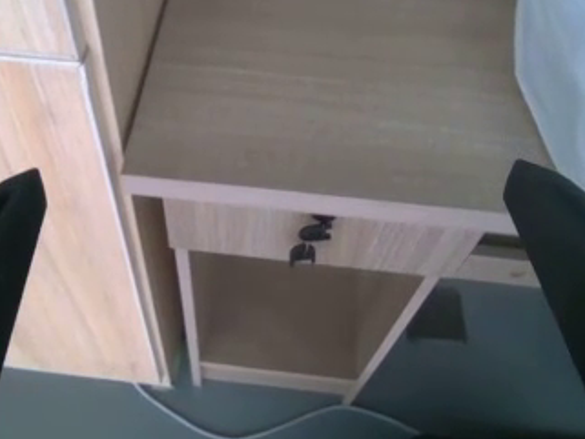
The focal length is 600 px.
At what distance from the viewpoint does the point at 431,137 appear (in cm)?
55.1

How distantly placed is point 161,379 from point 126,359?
4.31 inches

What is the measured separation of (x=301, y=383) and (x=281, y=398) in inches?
2.88

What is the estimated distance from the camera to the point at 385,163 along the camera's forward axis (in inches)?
20.81

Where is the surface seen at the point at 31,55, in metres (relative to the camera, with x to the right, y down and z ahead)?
(-0.180, -0.113, 0.397)

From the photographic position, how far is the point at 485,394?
119.1cm

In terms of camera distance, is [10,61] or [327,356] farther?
[327,356]

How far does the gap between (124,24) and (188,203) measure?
16.5 centimetres

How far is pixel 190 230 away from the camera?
23.19 inches

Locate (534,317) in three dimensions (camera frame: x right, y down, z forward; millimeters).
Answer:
(478, 198, 1287)

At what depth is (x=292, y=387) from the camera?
113.3cm

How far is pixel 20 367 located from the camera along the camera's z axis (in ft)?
3.30

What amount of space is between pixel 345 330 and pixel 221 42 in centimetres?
64.7

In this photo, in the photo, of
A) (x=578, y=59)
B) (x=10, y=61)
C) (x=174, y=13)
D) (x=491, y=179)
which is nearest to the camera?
(x=10, y=61)

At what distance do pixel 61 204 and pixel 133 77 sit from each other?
0.467ft

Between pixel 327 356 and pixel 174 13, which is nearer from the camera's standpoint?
pixel 174 13

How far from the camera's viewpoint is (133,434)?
1.07m

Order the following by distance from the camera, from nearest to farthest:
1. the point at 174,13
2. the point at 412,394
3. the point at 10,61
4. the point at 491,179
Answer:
the point at 10,61
the point at 491,179
the point at 174,13
the point at 412,394

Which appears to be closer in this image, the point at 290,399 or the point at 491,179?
the point at 491,179

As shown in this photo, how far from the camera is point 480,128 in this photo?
0.56 m

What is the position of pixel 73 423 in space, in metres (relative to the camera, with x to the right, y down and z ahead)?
(-0.400, 0.374, 1.064)

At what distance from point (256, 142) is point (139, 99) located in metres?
0.12

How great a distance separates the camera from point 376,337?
904 millimetres
